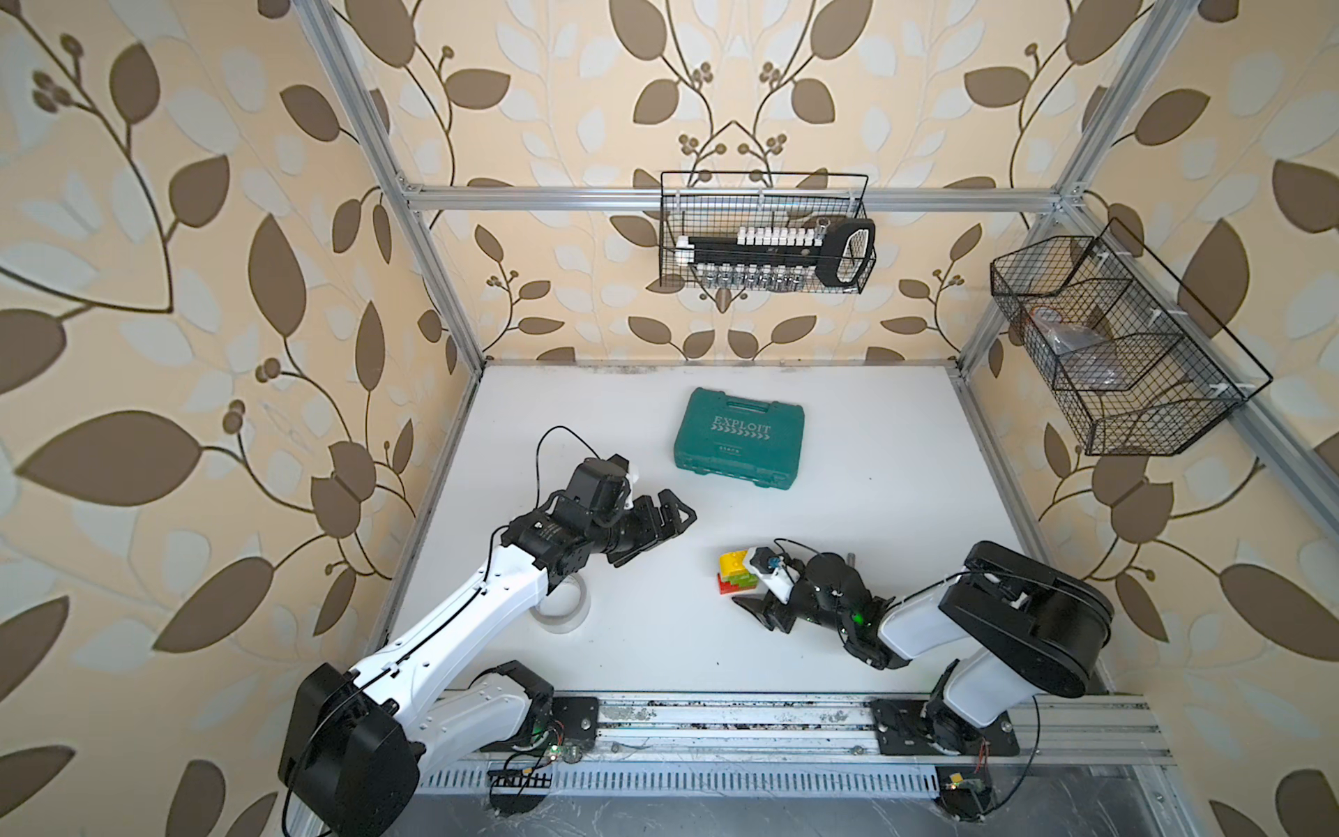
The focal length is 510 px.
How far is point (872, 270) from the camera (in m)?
0.86
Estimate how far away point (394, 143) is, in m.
0.88
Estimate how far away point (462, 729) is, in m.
0.53
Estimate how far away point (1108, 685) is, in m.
0.83
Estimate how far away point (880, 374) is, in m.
1.21
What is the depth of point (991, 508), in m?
1.00
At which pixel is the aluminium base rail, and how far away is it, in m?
(636, 729), 0.764 m
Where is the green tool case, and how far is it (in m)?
(761, 442), 1.032 m
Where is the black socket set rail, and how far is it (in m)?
(839, 251), 0.852 m
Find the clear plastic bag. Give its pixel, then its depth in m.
(1088, 357), 0.712 m
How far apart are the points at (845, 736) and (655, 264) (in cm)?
78.1
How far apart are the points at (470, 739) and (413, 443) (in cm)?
62.7
